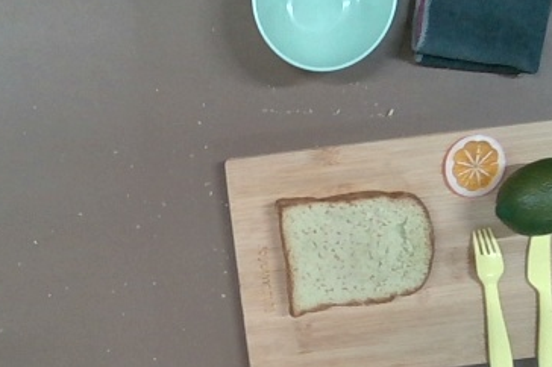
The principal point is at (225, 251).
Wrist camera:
Q1. Measured from the camera, what are the coordinates of the slice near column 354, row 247 along x right, y down, z forward? Please use centimeters.
A1. (12.2, -0.3, 55.5)

